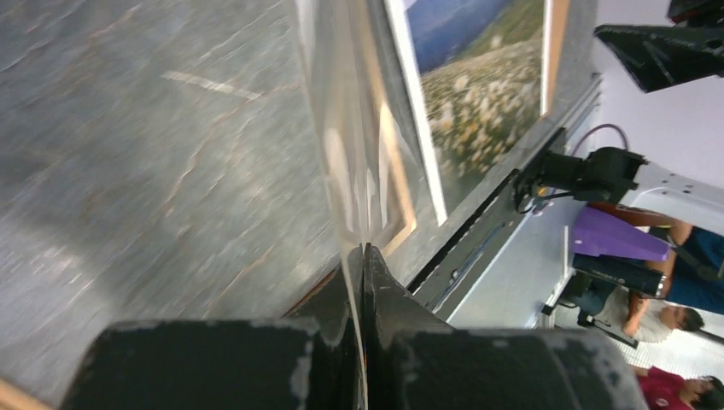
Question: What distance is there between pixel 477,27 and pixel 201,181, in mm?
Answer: From pixel 477,27 to pixel 201,181 it is 332 millimeters.

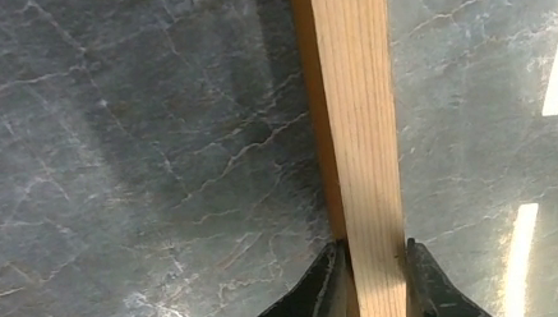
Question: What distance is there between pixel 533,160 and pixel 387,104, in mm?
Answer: From pixel 533,160 to pixel 387,104 it is 71 millimeters.

